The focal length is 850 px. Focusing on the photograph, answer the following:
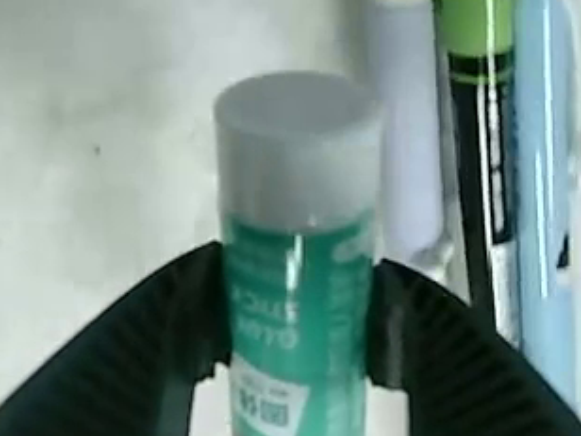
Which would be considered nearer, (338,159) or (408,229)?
(338,159)

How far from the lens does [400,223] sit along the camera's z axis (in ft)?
0.532

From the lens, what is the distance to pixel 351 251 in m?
0.122

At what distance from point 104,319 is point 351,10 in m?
0.070

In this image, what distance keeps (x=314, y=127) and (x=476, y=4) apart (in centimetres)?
4.7

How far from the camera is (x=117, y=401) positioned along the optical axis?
0.341ft

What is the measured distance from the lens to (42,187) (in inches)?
6.55

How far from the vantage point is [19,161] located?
0.538ft

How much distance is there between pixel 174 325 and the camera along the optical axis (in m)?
0.119

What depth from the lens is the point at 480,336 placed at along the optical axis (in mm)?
117

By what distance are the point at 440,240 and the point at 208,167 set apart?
48 mm

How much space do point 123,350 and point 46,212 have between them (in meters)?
0.063

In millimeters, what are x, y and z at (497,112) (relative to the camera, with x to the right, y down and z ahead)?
(37, -19, 151)

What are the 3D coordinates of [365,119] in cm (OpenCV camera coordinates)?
(1.0, -1.3, 11.5)

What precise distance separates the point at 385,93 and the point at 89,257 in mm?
69

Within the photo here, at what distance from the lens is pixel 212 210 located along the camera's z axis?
170 millimetres

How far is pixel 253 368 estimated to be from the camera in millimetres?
130

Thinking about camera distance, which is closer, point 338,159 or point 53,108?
point 338,159

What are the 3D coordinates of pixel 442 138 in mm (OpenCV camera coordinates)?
(29, -15, 162)

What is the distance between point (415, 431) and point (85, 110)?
0.300ft

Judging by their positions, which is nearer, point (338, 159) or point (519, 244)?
point (338, 159)
